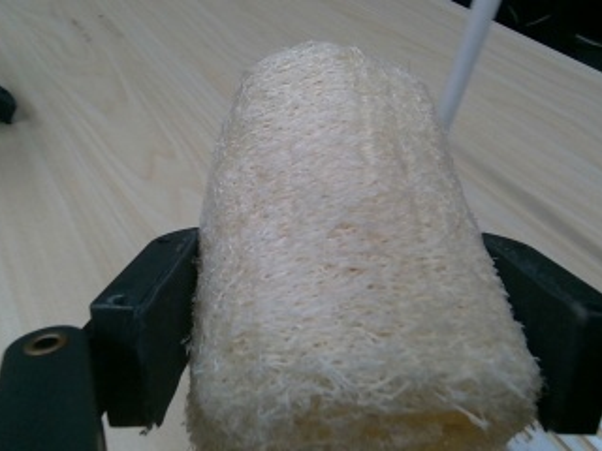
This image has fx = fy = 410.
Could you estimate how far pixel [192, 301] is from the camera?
8.3 centimeters
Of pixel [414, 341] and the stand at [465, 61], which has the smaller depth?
Pixel [414, 341]
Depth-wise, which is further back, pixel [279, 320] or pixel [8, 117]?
Pixel [8, 117]
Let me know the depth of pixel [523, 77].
33.2 centimeters
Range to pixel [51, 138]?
27.7 centimeters
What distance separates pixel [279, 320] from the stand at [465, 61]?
12.6 centimeters
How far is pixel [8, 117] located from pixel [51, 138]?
3.4 centimeters
